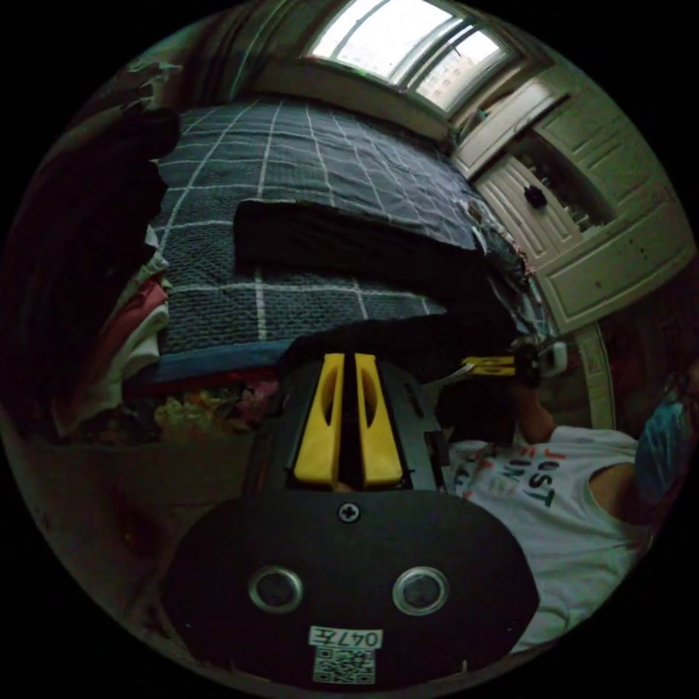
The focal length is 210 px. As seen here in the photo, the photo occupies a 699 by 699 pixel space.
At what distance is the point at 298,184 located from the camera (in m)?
0.535

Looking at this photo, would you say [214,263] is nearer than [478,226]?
Yes

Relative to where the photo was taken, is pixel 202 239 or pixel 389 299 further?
pixel 389 299

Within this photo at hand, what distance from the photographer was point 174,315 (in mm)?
292

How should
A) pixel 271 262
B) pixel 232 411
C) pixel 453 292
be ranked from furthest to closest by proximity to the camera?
pixel 453 292, pixel 271 262, pixel 232 411

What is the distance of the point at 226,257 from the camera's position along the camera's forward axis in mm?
369

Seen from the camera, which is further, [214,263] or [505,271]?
[505,271]

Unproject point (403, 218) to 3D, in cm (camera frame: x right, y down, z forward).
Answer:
(21.4, -57.3, 73.6)

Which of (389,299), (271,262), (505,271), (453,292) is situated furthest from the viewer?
(505,271)

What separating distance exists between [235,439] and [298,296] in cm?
31.5

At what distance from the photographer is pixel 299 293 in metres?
0.424

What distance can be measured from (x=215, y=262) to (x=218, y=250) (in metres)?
0.034

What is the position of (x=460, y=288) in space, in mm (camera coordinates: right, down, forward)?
(443, -271, 749)

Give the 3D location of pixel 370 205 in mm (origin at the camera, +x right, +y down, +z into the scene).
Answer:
(69, -566, 659)

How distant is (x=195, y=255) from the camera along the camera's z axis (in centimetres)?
34.2

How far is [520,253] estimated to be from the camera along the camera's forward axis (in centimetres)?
111.9

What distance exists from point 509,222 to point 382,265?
1.921 metres

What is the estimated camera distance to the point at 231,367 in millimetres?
317

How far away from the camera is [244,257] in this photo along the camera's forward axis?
1.265 feet

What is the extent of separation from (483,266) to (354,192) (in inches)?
30.36

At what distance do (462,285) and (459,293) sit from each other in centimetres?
7.2

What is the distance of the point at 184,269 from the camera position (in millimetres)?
323

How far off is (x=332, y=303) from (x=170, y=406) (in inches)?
14.98
